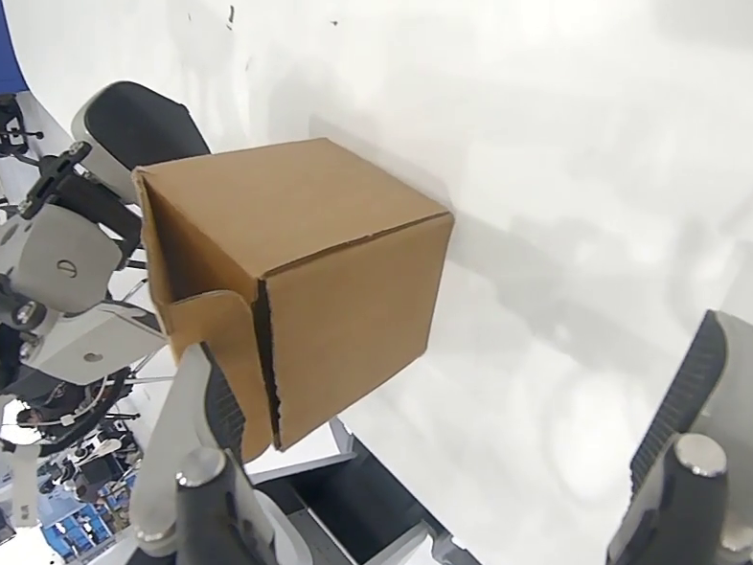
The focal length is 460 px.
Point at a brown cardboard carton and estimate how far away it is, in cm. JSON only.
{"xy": [295, 258], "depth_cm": 12.6}
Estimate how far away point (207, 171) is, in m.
0.153
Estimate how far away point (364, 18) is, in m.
0.168
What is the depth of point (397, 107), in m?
0.175
